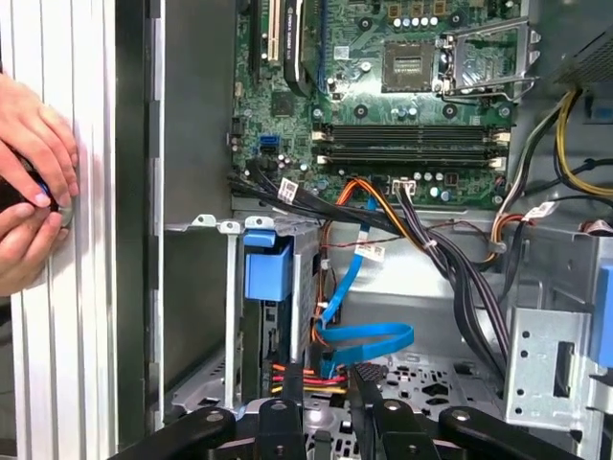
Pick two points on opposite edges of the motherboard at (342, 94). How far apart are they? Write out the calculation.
True size ~ 24.2 cm
Opposite edges: (235, 88), (514, 106)
Size in pixels = sqrt((514 - 235)**2 + (106 - 88)**2) = 280 px
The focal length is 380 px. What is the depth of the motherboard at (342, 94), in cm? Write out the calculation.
Distance = focal length * true size / size in pixels = 380 * 24.2 / 280 = 32.8 cm
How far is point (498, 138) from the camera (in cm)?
29.9
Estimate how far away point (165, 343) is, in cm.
24.7
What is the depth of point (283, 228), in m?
0.23
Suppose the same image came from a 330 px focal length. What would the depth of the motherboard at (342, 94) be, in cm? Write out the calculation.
Distance = focal length * true size / size in pixels = 330 * 24.2 / 280 = 28.5 cm
